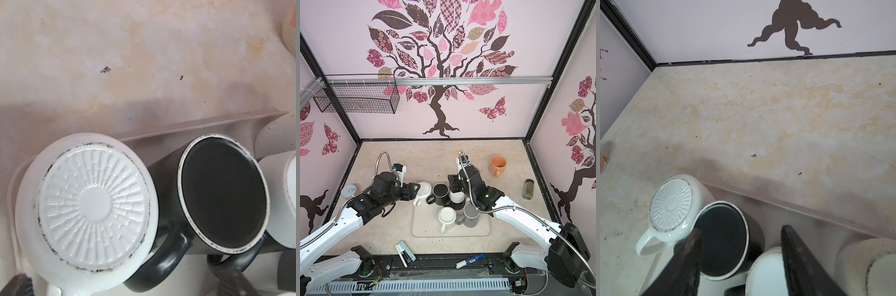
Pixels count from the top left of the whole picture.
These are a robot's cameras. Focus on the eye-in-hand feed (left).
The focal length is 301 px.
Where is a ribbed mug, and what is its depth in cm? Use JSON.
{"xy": [92, 210], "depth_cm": 18.6}
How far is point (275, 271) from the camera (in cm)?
32.2
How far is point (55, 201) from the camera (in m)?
0.179
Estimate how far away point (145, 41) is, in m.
0.370
